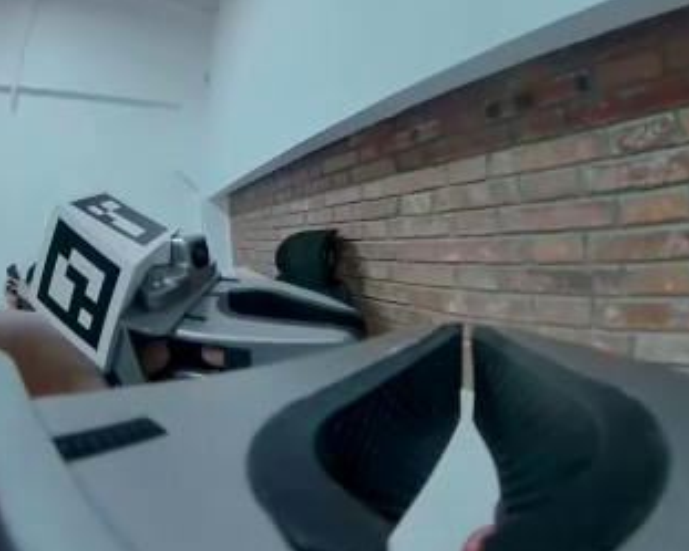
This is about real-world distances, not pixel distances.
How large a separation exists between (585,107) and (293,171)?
1.171m

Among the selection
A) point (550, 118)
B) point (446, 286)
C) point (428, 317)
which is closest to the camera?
point (550, 118)

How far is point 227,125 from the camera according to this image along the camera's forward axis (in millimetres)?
1748

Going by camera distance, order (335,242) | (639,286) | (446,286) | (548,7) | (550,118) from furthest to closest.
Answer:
(335,242), (446,286), (550,118), (639,286), (548,7)

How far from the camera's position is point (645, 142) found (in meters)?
0.320

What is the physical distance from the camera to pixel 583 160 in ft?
1.359

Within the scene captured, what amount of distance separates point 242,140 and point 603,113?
1471 millimetres

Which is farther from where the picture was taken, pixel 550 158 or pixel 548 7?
pixel 550 158

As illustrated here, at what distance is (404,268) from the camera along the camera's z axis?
866 mm

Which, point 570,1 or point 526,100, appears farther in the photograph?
point 526,100

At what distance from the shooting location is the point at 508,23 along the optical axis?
0.344 m

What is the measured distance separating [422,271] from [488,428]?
2.372ft

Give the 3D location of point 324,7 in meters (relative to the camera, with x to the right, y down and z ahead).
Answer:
(-0.116, -0.727, 0.785)

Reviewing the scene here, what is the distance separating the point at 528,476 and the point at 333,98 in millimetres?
864

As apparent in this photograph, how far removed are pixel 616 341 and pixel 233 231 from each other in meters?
2.271

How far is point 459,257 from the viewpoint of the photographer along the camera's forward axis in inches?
27.41

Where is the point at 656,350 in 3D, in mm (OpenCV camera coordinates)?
(449, 156, 382)

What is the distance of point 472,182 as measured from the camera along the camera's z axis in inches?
24.64

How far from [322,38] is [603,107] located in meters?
0.769

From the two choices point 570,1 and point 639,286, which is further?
point 639,286

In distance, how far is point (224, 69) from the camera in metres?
1.823

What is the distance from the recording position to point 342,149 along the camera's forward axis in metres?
1.041

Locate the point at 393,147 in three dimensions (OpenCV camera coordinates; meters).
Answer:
(0.112, -0.325, 0.825)
